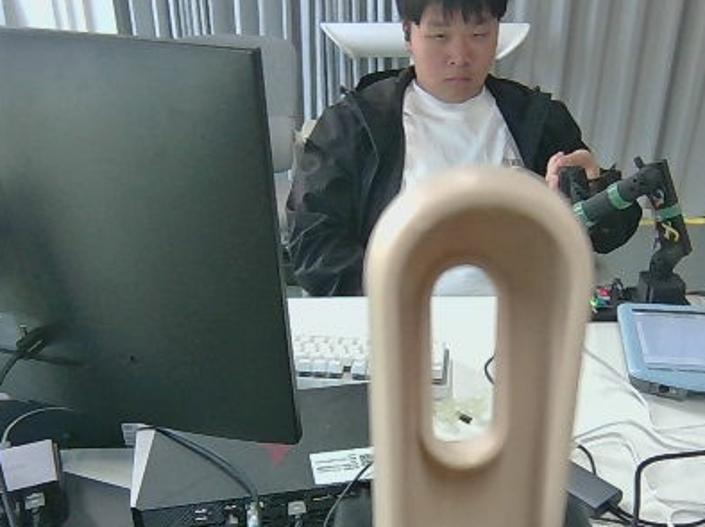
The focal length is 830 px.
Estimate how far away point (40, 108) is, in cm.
58.3
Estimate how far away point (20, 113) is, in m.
0.591
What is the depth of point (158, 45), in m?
0.524
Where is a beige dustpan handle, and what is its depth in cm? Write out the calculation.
Pixel: (469, 510)
Edges: (376, 481), (564, 481)
Apparent span = 564 − 376 = 188 px
Physical span ≈ 3.0 cm
Depth = focal length × physical span ÷ apparent span = 830 × 3.0 ÷ 188 = 13.2 cm
